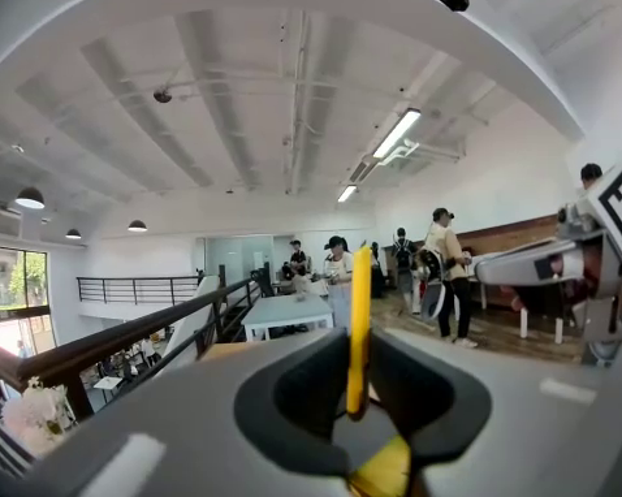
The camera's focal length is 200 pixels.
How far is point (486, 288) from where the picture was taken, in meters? 2.60 m
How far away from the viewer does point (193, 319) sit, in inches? 152 in
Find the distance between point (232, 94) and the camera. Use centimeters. 229 cm
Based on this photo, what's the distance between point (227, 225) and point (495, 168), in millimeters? 6716 mm
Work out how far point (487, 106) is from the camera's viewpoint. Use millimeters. 1739 mm
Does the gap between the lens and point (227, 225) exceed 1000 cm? no
